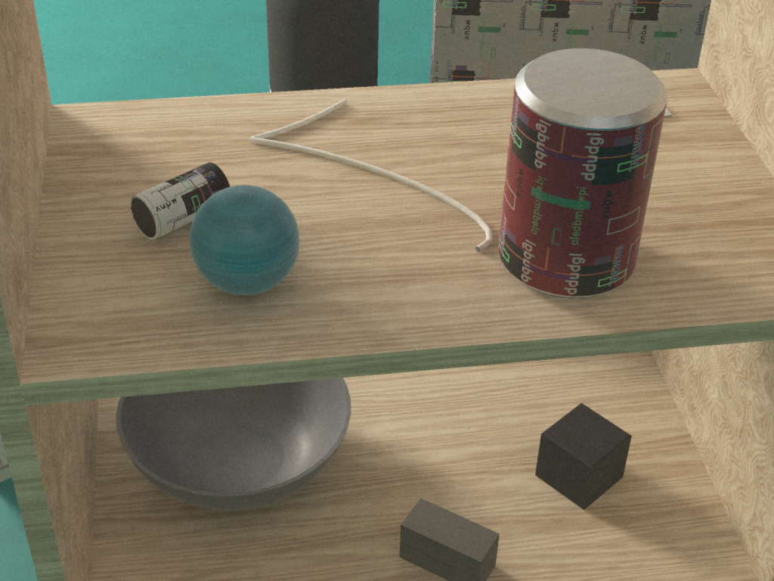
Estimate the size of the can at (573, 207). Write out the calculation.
Actual size ~ 12.6 cm
Opposite edges: (561, 296), (596, 49)
Size in the image = sqrt((596 - 561)**2 + (296 - 49)**2) = 249 px
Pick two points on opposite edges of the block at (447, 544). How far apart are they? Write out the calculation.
Actual size ~ 6.6 cm
Opposite edges: (401, 524), (494, 566)
Size in the image = sqrt((494 - 401)**2 + (566 - 524)**2) = 102 px
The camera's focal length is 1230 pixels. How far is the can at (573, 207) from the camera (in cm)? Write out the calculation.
Depth = focal length * actual size / size in the image = 1230 * 12.6 / 249 = 62.2 cm
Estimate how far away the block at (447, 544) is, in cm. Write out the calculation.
Depth = focal length * actual size / size in the image = 1230 * 6.6 / 102 = 79.6 cm
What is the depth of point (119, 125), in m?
0.764
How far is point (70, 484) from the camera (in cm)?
73.2
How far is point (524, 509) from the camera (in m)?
0.845
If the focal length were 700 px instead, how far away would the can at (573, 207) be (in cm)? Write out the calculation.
Depth = focal length * actual size / size in the image = 700 * 12.6 / 249 = 35.4 cm
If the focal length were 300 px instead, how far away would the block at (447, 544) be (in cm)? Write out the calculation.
Depth = focal length * actual size / size in the image = 300 * 6.6 / 102 = 19.4 cm
